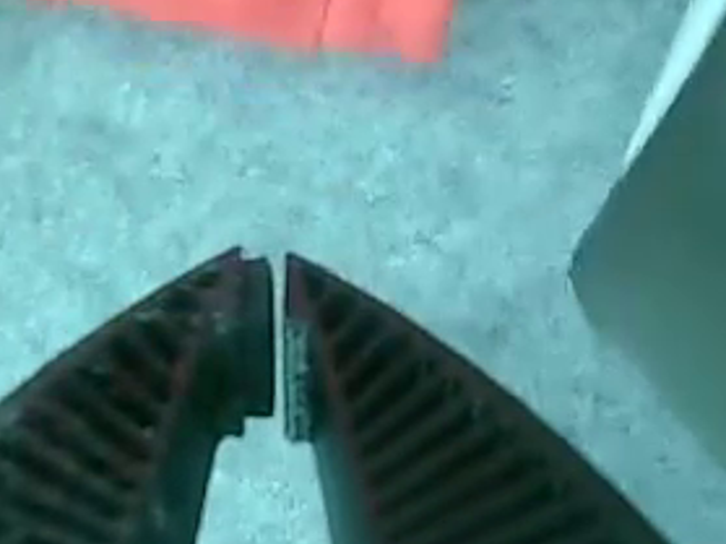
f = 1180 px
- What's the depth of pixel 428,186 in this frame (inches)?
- 7.7 in
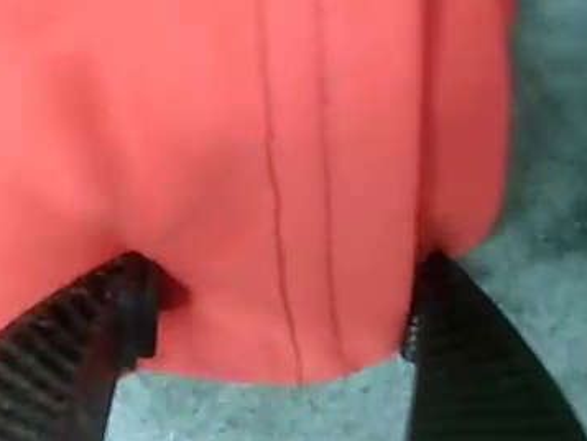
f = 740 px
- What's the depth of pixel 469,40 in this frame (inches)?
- 4.1 in
